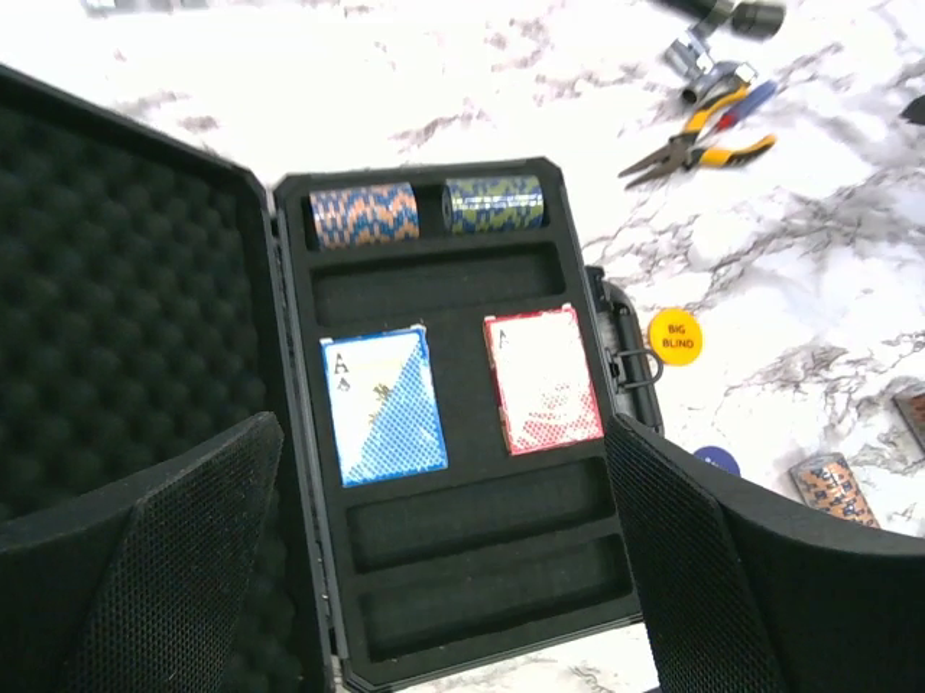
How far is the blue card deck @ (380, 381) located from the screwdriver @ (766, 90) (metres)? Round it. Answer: Close to 0.47 meters.
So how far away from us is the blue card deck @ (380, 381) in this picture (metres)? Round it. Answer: It's roughly 0.35 meters from the lens.
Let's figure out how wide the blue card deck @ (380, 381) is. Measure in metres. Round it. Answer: 0.06 meters wide.
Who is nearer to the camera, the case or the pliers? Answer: The case, I think.
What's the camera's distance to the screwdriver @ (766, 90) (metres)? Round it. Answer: That's 0.54 meters.
